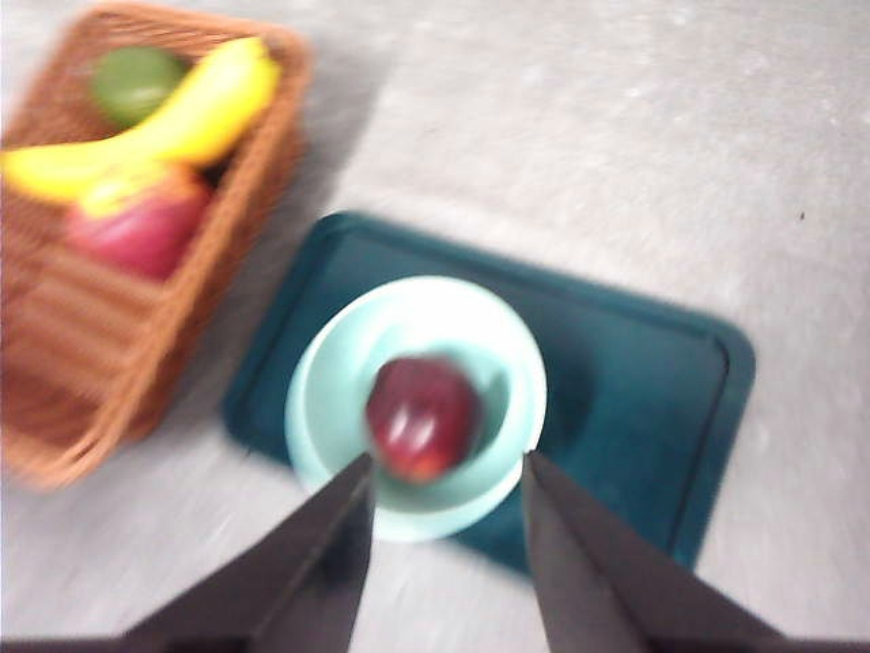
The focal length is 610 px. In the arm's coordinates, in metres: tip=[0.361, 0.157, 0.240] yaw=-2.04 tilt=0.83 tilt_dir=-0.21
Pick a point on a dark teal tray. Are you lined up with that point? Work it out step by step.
Dark teal tray: pixel (647, 377)
Spot straight below the gripper: (554, 552)
Gap right in the picture ≈ 0.055 m
Gap up in the picture ≈ 0.085 m
Picture right, in the arm's axes = (cos(yaw), sin(yaw)) = (cos(-2.04), sin(-2.04)) = (-0.452, -0.892)
Picture up, in the arm's axes = (-sin(yaw), cos(yaw)) = (0.892, -0.452)
Move = gap right × picture right + gap up × picture up = 0.055 × (-0.452, -0.892) + 0.085 × (0.892, -0.452) = (0.051, -0.087) m
Target = tip + move = (0.361, 0.157) + (0.051, -0.087) = (0.412, 0.070) m
Distance to move = √(0.051² + (-0.087)²) = 0.101 m
Lined up (within 0.02 m)? 0.101 ≥ 0.02, so no
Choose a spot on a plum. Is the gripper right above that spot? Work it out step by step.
Plum: pixel (424, 411)
Spot straight below the gripper: (554, 552)
Gap right in the picture ≈ -0.048 m
Gap up in the picture ≈ 0.055 m
Picture right, in the arm's axes = (cos(yaw), sin(yaw)) = (cos(-2.04), sin(-2.04)) = (-0.452, -0.892)
Picture up, in the arm's axes = (-sin(yaw), cos(yaw)) = (0.892, -0.452)
Move = gap right × picture right + gap up × picture up = -0.048 × (-0.452, -0.892) + 0.055 × (0.892, -0.452) = (0.071, 0.018) m
Target = tip + move = (0.361, 0.157) + (0.071, 0.018) = (0.432, 0.175) m
Distance to move = √(0.071² + 0.018²) = 0.073 m
Lined up (within 0.02 m)? 0.073 ≥ 0.02, so no
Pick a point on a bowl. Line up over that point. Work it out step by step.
Bowl: pixel (415, 316)
Spot straight below the gripper: (554, 552)
Gap right in the picture ≈ -0.061 m
Gap up in the picture ≈ 0.113 m
Picture right, in the arm's axes = (cos(yaw), sin(yaw)) = (cos(-2.04), sin(-2.04)) = (-0.452, -0.892)
Picture up, in the arm's axes = (-sin(yaw), cos(yaw)) = (0.892, -0.452)
Move = gap right × picture right + gap up × picture up = -0.061 × (-0.452, -0.892) + 0.113 × (0.892, -0.452) = (0.128, 0.003) m
Target = tip + move = (0.361, 0.157) + (0.128, 0.003) = (0.489, 0.160) m
Distance to move = √(0.128² + 0.003²) = 0.128 m
Lined up already (within 0.02 m)? 0.128 ≥ 0.02, so no
